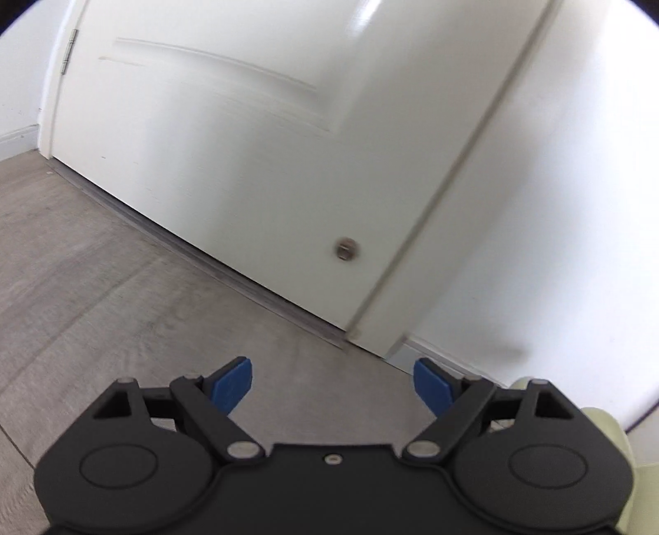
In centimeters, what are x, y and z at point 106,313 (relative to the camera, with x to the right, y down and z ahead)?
(-27.2, 3.4, 28.6)

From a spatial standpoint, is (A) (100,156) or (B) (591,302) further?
(A) (100,156)

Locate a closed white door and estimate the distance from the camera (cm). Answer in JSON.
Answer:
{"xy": [206, 144], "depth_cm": 38.4}

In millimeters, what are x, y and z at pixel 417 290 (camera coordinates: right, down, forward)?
(108, 7, 397)

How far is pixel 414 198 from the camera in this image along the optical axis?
34.5 cm

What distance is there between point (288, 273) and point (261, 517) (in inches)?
15.87

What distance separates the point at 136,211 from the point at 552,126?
629 mm

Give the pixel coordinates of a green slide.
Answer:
(606, 424)

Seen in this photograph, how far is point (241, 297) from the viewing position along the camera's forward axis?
1.376 feet

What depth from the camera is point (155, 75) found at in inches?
13.65

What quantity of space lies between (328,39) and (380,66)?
0.075 m

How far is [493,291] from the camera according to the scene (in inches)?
14.31

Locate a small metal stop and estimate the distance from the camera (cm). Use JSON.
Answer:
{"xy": [347, 249], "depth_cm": 40.0}

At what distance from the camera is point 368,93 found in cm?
30.2

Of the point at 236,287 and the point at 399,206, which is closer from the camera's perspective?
the point at 399,206

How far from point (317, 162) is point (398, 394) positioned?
33.6 cm

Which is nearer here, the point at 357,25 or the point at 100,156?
the point at 357,25

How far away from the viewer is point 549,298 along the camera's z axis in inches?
13.50

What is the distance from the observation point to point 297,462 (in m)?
0.056

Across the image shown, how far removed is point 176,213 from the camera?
449 mm
